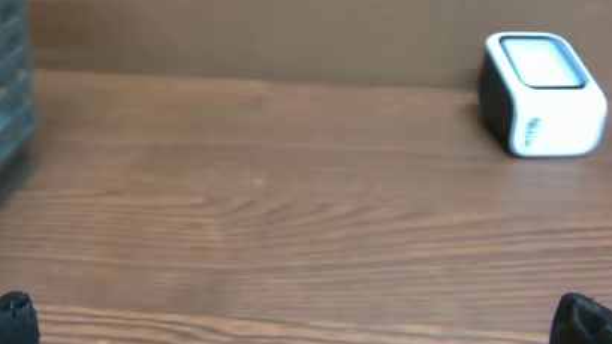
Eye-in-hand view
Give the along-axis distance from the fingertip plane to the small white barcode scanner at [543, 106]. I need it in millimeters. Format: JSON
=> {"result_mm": 350}
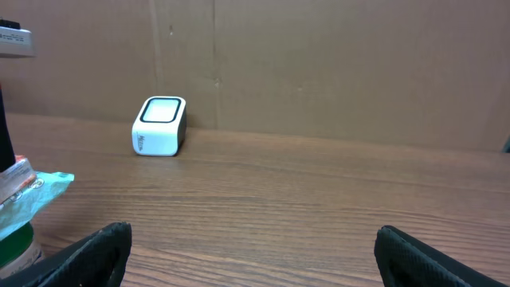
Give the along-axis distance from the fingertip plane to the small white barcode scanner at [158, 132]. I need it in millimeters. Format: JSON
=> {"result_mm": 382}
